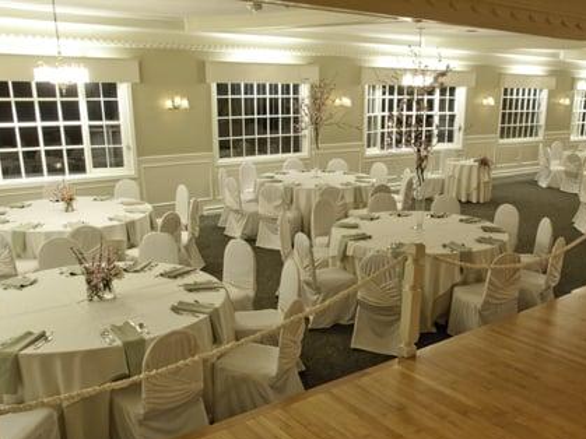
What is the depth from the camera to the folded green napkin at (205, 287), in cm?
468.8
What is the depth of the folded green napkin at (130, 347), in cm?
376.8
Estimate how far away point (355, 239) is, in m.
6.293
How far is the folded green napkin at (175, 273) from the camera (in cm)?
498.4
